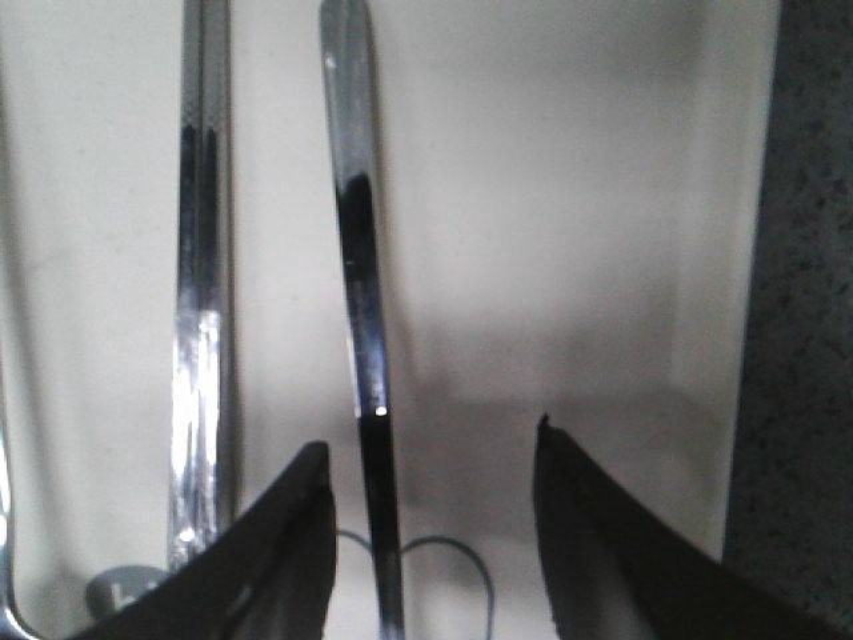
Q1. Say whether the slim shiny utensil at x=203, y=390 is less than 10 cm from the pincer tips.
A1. yep

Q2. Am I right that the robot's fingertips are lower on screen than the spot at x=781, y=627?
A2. nope

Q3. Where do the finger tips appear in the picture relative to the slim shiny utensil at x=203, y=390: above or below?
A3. below

